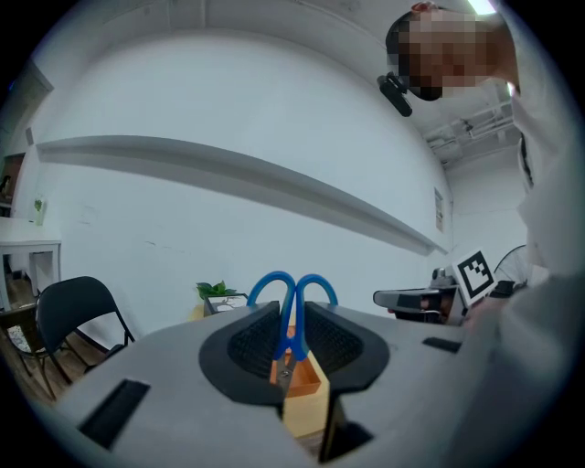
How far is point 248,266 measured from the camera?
70.7 centimetres

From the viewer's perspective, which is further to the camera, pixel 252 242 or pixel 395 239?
pixel 395 239

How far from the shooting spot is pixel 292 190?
0.806 metres

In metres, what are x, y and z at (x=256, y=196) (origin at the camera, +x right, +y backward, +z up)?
(-0.207, -0.730, 0.214)

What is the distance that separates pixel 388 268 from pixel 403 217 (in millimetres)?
485

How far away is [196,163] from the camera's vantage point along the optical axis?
614mm

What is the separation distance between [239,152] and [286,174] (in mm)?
259

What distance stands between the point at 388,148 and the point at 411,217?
65.0 cm

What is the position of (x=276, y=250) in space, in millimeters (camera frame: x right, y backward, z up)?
(-98, -762, -91)

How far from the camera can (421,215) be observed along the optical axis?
1.131 metres

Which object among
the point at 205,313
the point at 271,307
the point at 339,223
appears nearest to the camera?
the point at 271,307

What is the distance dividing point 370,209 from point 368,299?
2.436ft

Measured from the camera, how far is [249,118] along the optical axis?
566 mm

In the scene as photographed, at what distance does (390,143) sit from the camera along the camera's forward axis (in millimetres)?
974

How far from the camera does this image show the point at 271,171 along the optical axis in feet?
2.225

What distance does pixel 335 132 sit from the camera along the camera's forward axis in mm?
743

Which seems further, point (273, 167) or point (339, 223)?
point (339, 223)
